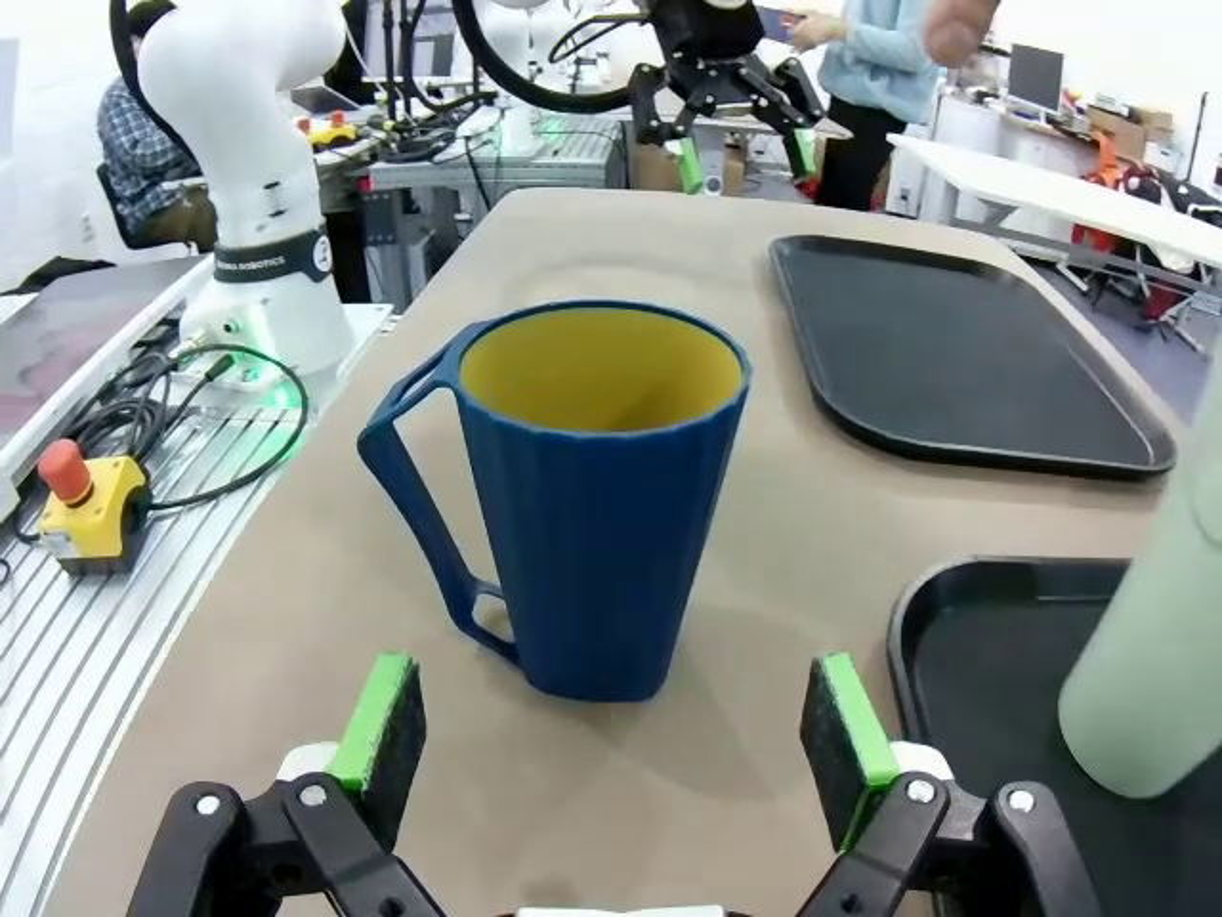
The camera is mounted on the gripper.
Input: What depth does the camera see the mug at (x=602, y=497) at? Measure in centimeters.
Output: 15.9 centimeters
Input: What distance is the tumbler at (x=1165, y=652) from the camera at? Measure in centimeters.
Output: 15.4 centimeters
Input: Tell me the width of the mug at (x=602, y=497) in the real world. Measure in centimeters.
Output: 10.1 centimeters
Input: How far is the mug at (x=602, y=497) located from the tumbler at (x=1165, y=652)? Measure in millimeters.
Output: 176 millimeters
